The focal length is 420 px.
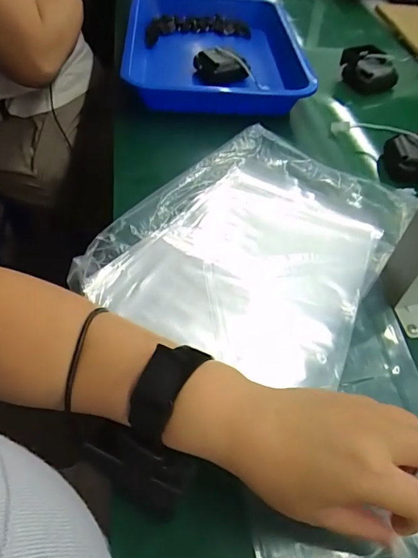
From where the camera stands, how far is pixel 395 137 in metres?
0.551

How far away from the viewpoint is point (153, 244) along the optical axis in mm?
413

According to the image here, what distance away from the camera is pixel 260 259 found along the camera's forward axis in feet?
1.339

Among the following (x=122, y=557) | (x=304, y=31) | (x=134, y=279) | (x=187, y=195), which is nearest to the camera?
(x=122, y=557)

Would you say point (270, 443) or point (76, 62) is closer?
point (270, 443)

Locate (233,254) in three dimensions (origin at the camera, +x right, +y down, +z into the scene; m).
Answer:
(0.024, -0.024, 0.411)

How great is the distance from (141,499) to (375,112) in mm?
712

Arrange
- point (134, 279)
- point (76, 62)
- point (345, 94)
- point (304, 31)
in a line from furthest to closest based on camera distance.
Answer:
point (304, 31)
point (76, 62)
point (345, 94)
point (134, 279)

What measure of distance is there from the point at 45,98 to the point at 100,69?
0.830ft

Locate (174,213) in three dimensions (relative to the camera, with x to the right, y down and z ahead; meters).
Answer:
(-0.037, -0.071, 0.458)

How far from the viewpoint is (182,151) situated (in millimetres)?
519

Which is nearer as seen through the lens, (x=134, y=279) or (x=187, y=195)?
(x=134, y=279)

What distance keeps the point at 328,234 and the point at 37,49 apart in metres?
0.523

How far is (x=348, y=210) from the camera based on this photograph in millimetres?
471

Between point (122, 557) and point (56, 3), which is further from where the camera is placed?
point (56, 3)

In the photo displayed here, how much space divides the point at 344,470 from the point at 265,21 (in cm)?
86.1

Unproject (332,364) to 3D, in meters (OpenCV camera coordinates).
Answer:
(0.102, 0.070, 0.347)

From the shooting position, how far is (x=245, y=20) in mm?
819

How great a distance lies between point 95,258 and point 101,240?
0.026m

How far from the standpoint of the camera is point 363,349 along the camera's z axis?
0.360 meters

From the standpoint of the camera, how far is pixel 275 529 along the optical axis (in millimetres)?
272

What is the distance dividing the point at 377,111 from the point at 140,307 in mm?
592

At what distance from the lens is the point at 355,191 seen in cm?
48.4
